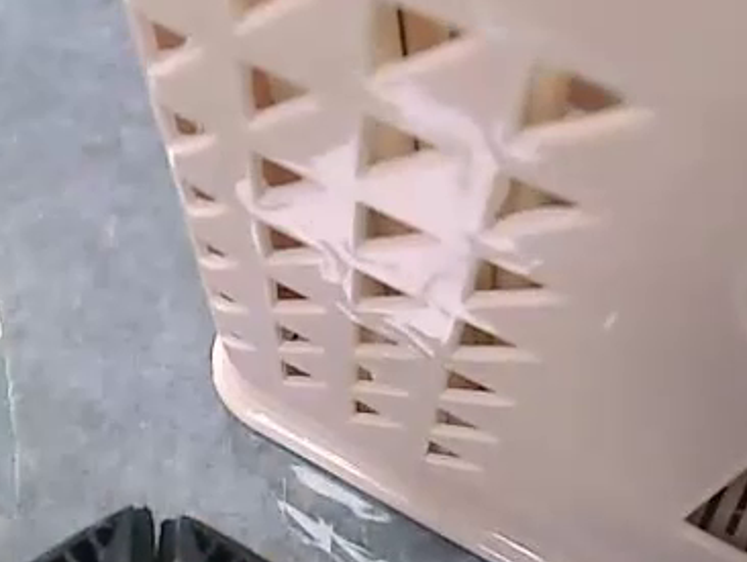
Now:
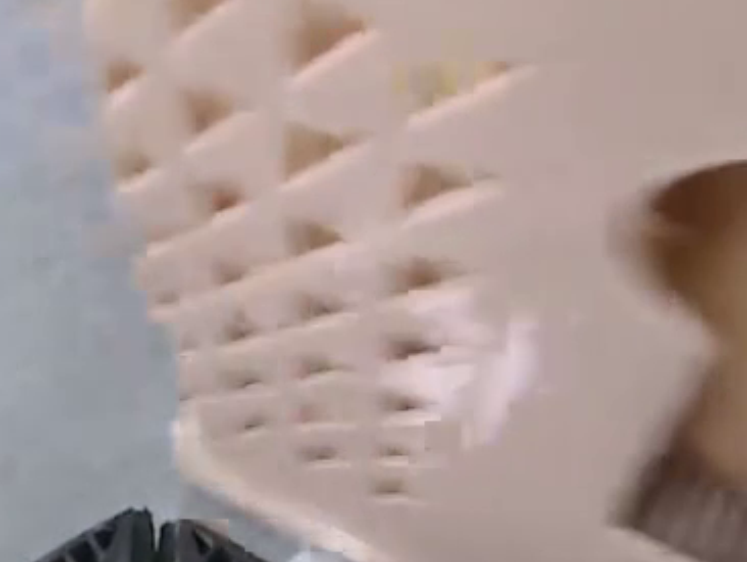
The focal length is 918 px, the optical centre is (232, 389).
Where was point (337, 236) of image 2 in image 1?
[414, 230]
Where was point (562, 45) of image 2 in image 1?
[713, 91]
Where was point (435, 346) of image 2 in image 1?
[511, 343]
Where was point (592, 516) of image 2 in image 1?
[669, 514]
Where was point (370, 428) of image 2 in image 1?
[426, 398]
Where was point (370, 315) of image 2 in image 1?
[441, 306]
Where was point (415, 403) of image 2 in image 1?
[480, 387]
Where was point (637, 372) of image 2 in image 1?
[742, 409]
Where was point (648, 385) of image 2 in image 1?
out of view
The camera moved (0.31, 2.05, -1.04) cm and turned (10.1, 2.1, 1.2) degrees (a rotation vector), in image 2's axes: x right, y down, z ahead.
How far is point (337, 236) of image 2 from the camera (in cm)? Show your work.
Same point in image 1: (414, 230)
Lens distortion: small
Corrected for the turn = (414, 230) rotated by (-10.1, -2.1, -1.2) degrees = (375, 391)
Shift in y = 391 − 236 = 155 px
Pixels from centre = 391 − 389 = 2 px
Depth = (focal length × move down − pixels from centre × move ahead) / shift = (918 × 2.05 − 2 × (-1.04)) / 155 = (1881.9 − (-2.08)) / 155 = 1883.98 / 155 = 12.2 cm
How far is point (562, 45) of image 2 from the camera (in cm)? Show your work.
Same point in image 1: (713, 91)
Lens distortion: small
Corrected for the turn = (713, 91) rotated by (-10.1, -2.1, -1.2) degrees = (648, 257)
Shift in y = 257 − 45 = 212 px
Pixels from centre = 257 − 389 = -132 px
Depth = (focal length × move down − pixels from centre × move ahead) / shift = (918 × 2.05 − (-132) × (-1.04)) / 212 = (1881.9 − 137.28) / 212 = 1744.62 / 212 = 8.2 cm
